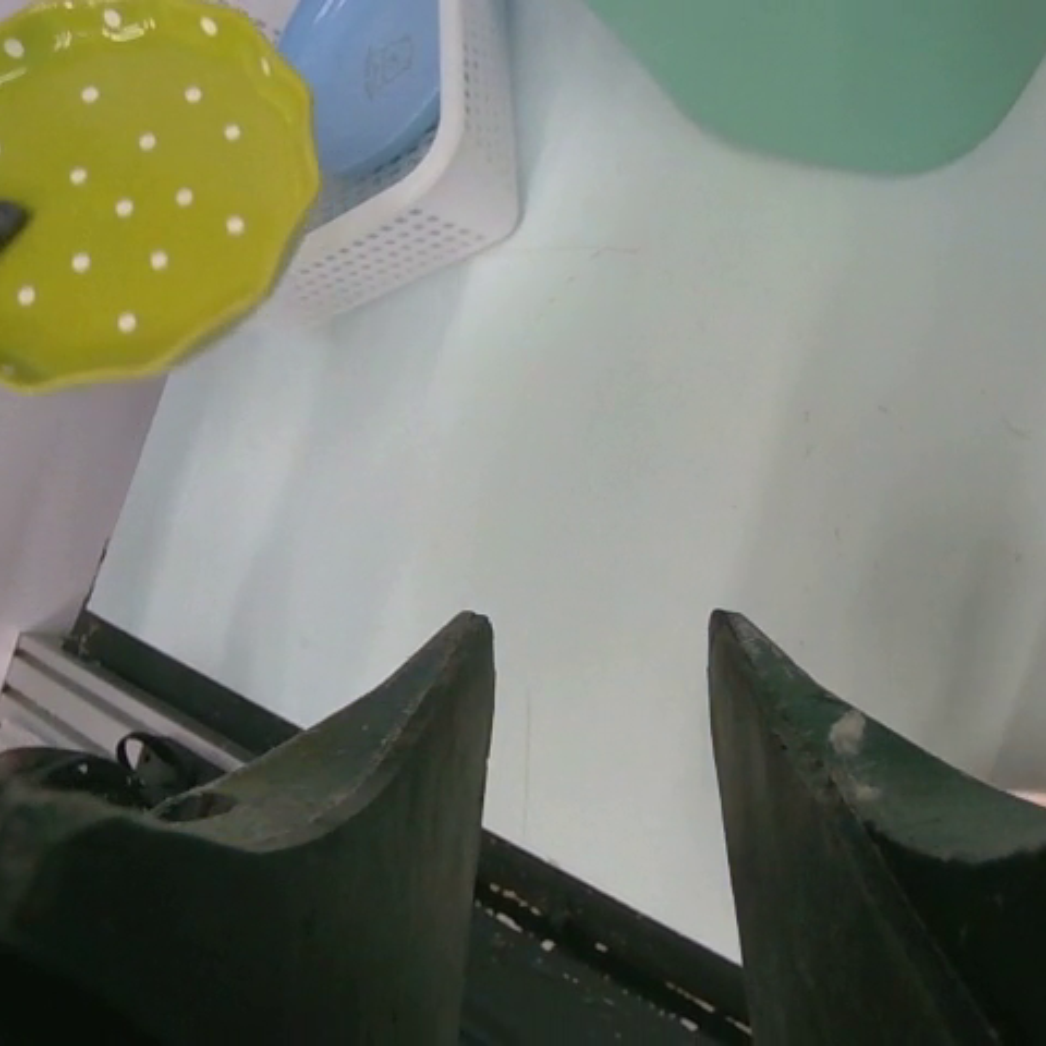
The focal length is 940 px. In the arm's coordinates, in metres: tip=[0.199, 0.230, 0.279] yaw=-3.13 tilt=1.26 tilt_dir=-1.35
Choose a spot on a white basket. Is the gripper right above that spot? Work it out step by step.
White basket: pixel (426, 212)
Spot straight below the gripper: (985, 748)
Error right in the picture ≈ -0.219 m
Error up in the picture ≈ 0.270 m
Picture right, in the arm's axes = (cos(yaw), sin(yaw)) = (cos(-3.13), sin(-3.13)) = (-1.000, -0.012)
Picture up, in the arm's axes = (-sin(yaw), cos(yaw)) = (0.012, -1.000)
Move = error right × picture right + error up × picture up = -0.219 × (-1.000, -0.012) + 0.270 × (0.012, -1.000) = (0.222, -0.267) m
Goal = tip + move = (0.199, 0.230) + (0.222, -0.267) = (0.421, -0.037) m
Length of the move = √(0.222² + (-0.267)²) = 0.347 m
Lined up (within 0.02 m)? 0.347 ≥ 0.02, so no
